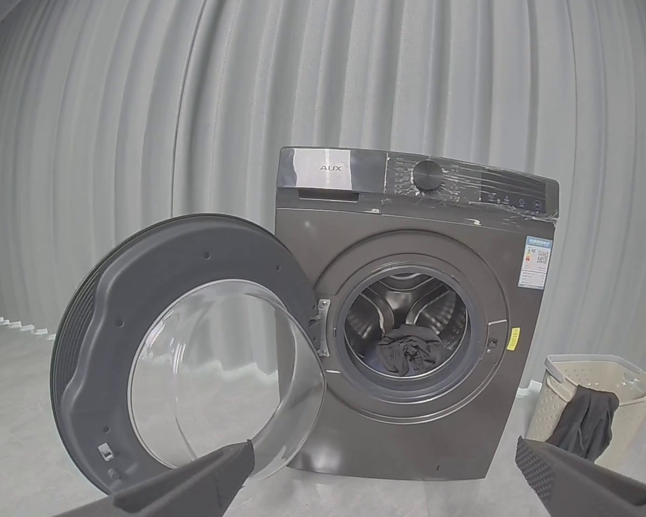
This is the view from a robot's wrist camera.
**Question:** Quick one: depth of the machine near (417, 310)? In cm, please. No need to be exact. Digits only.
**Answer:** 83

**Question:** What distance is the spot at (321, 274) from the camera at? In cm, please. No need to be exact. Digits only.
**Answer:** 59

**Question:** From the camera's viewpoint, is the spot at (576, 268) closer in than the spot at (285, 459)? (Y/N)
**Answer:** N

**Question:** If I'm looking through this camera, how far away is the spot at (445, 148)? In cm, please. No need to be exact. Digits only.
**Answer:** 103

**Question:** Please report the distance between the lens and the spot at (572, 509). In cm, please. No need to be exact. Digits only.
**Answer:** 4

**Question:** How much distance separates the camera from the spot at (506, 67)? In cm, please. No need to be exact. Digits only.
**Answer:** 92

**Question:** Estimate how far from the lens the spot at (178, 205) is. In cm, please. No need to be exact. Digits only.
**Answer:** 117

